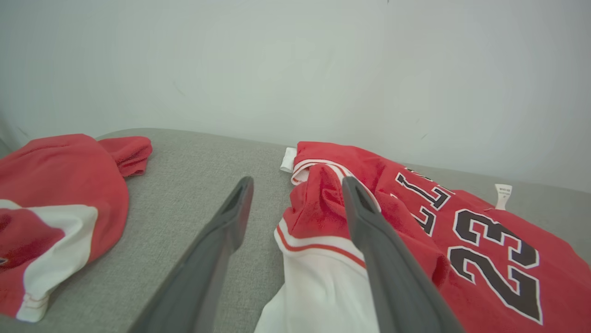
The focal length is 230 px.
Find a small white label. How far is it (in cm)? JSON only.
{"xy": [503, 188], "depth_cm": 24.9}
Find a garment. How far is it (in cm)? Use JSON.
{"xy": [509, 275], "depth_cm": 18.6}
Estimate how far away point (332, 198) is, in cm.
15.3
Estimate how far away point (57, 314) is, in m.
0.137
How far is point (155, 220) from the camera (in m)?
0.205
